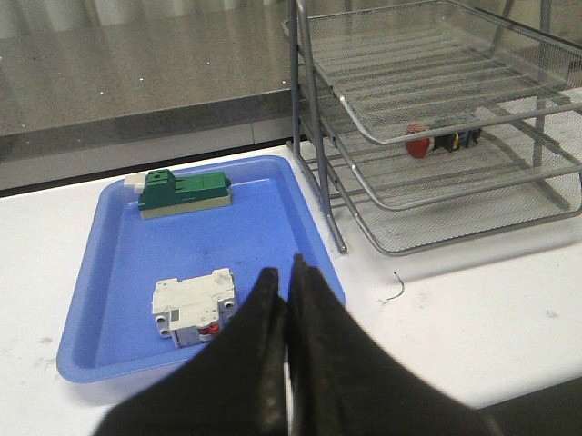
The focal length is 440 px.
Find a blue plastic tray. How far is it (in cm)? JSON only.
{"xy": [110, 340], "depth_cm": 43.3}
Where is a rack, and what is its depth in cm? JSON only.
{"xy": [449, 68], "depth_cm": 54.2}
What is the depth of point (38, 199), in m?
0.664
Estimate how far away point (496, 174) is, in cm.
60.5
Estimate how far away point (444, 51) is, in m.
0.598
